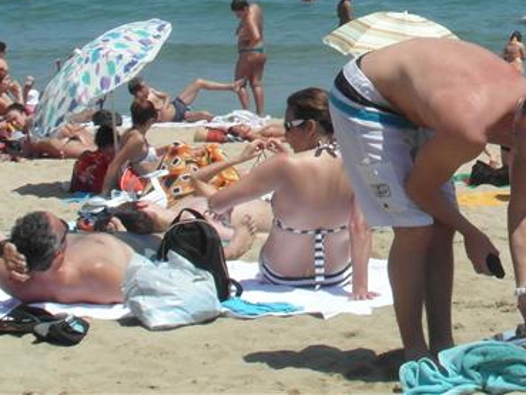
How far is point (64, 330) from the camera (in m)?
9.21
